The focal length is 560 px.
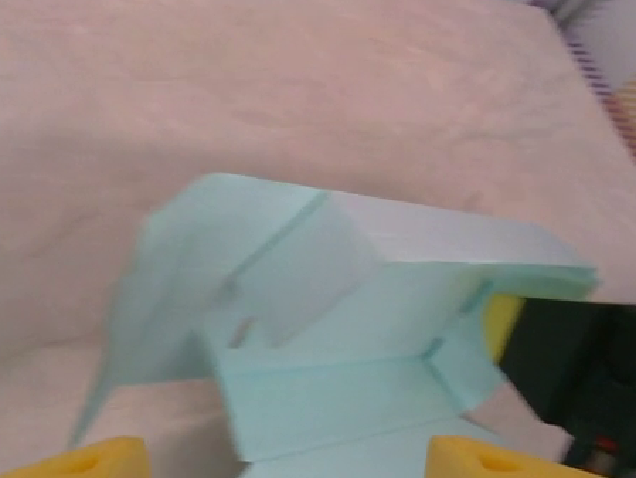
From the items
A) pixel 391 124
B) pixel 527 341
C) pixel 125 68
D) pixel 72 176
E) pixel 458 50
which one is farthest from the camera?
pixel 458 50

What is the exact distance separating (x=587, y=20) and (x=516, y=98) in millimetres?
239

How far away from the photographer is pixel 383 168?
0.40 metres

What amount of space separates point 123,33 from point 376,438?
0.29 m

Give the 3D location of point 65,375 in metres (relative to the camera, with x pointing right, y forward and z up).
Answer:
(-0.112, 0.238, -0.060)

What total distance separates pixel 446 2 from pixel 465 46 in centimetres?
5.9

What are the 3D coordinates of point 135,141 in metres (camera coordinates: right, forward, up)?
(-0.105, 0.314, 0.056)

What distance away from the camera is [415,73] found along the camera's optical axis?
47.5cm

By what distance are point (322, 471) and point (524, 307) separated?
121mm

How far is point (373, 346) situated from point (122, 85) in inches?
8.34

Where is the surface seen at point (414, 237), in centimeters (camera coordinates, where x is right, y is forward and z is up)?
(3.3, 19.3, 0.0)

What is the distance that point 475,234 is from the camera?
222 mm

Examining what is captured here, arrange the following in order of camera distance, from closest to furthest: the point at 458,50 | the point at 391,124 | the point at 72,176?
the point at 72,176 → the point at 391,124 → the point at 458,50

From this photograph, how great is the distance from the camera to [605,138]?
570 mm

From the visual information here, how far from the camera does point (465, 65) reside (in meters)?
0.52

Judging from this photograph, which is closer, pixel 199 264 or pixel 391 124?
pixel 199 264

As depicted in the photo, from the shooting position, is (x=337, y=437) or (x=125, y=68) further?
(x=125, y=68)

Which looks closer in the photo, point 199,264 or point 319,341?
point 199,264

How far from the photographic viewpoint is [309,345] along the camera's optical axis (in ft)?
0.87

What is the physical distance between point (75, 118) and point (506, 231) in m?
0.23

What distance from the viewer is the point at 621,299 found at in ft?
1.48

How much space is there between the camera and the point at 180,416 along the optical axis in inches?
9.93

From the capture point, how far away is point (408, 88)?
18.12 inches
